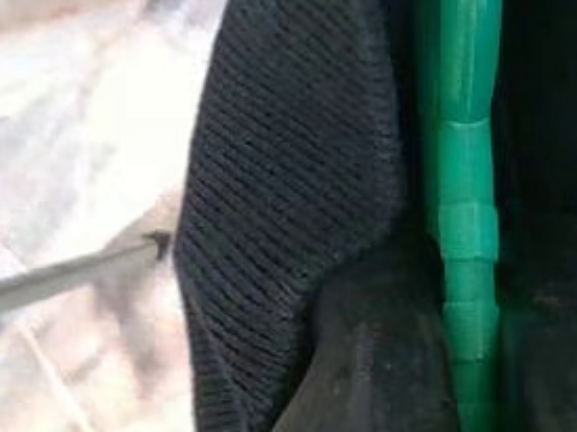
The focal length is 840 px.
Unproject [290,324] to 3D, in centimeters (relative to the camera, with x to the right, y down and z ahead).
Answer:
(0.0, 1.1, 8.2)

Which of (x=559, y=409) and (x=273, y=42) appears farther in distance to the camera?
(x=273, y=42)

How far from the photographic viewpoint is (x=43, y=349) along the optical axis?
87.3 cm

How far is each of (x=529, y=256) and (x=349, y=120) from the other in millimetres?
22

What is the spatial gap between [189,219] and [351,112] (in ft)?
0.075

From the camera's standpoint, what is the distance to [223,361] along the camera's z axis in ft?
0.294

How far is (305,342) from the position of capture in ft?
0.266

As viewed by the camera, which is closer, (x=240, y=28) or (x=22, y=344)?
(x=240, y=28)

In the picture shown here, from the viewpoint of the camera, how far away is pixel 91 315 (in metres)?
0.882

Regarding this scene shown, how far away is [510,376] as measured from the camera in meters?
0.068

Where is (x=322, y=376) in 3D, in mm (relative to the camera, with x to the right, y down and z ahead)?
(3, 13, 67)

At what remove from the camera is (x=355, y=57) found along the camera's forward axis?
76 millimetres

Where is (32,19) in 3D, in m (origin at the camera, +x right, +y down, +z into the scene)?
(-0.316, -0.244, 1.086)

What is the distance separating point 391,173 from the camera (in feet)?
0.253

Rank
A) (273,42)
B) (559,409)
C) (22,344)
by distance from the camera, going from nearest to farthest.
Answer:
1. (559,409)
2. (273,42)
3. (22,344)

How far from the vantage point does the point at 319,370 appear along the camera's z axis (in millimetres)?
68

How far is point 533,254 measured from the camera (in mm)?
78

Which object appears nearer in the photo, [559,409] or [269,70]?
[559,409]

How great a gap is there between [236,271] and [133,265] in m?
0.795

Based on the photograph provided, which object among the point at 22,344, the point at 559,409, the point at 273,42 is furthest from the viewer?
the point at 22,344

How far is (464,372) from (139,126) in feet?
3.077

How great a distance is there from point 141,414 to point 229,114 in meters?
0.776

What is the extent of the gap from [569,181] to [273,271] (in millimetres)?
39
